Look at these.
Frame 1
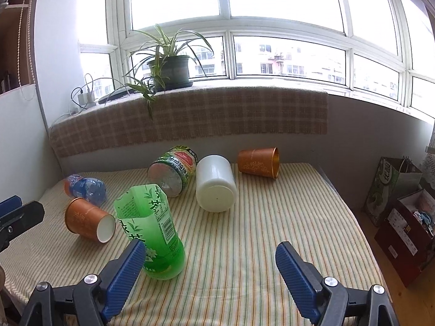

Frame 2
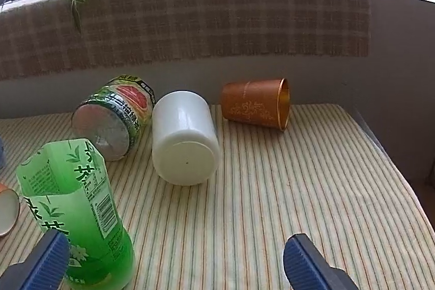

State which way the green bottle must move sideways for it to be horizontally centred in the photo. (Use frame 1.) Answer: Right
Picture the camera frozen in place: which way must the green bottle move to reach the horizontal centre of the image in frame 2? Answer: Right
